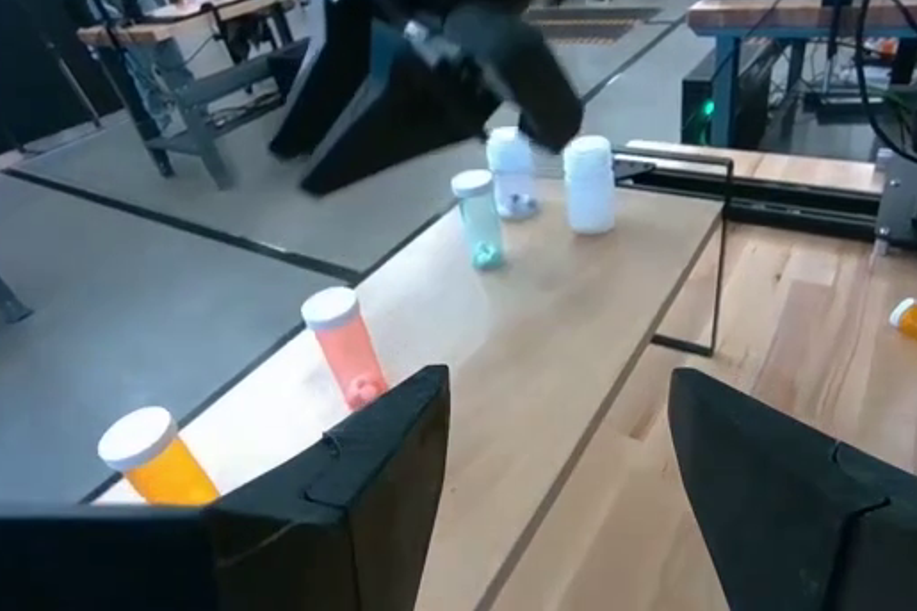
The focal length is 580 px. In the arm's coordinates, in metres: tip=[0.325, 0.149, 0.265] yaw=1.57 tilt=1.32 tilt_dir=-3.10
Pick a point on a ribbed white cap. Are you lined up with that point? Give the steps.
Ribbed white cap: pixel (141, 435)
Where the gripper would land if it went straight down: below the image
Gap right in the image ≈ -0.169 m
Gap up in the image ≈ 0.071 m
Image right, in the arm's axes = (cos(yaw), sin(yaw)) = (cos(1.57), sin(1.57)) = (0.001, 1.000)
Image up, in the arm's axes = (-sin(yaw), cos(yaw)) = (-1.000, 0.001)
Move = gap right × image right + gap up × image up = -0.169 × (0.001, 1.000) + 0.071 × (-1.000, 0.001) = (-0.071, -0.169) m
Goal = tip + move = (0.325, 0.149) + (-0.071, -0.169) = (0.254, -0.020) m
Distance to move = √((-0.071)² + (-0.169)²) = 0.183 m
Lined up (within 0.02 m)? 0.183 ≥ 0.02, so no
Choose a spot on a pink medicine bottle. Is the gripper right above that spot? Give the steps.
Pink medicine bottle: pixel (330, 309)
Where the gripper would land if it went straight down: below the image
Gap right in the image ≈ -0.113 m
Gap up in the image ≈ 0.145 m
Image right, in the arm's axes = (cos(yaw), sin(yaw)) = (cos(1.57), sin(1.57)) = (0.001, 1.000)
Image up, in the arm's axes = (-sin(yaw), cos(yaw)) = (-1.000, 0.001)
Move = gap right × image right + gap up × image up = -0.113 × (0.001, 1.000) + 0.145 × (-1.000, 0.001) = (-0.145, -0.113) m
Goal = tip + move = (0.325, 0.149) + (-0.145, -0.113) = (0.180, 0.036) m
Distance to move = √((-0.145)² + (-0.113)²) = 0.184 m
Lined up (within 0.02 m)? 0.184 ≥ 0.02, so no
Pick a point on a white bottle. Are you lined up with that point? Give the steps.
White bottle: pixel (588, 157)
Where the gripper would land if it went straight down: below the image
Gap right in the image ≈ 0.025 m
Gap up in the image ≈ 0.291 m
Image right, in the arm's axes = (cos(yaw), sin(yaw)) = (cos(1.57), sin(1.57)) = (0.001, 1.000)
Image up, in the arm's axes = (-sin(yaw), cos(yaw)) = (-1.000, 0.001)
Move = gap right × image right + gap up × image up = 0.025 × (0.001, 1.000) + 0.291 × (-1.000, 0.001) = (-0.291, 0.025) m
Goal = tip + move = (0.325, 0.149) + (-0.291, 0.025) = (0.034, 0.174) m
Distance to move = √((-0.291)² + 0.025²) = 0.292 m
Lined up (within 0.02 m)? 0.292 ≥ 0.02, so no
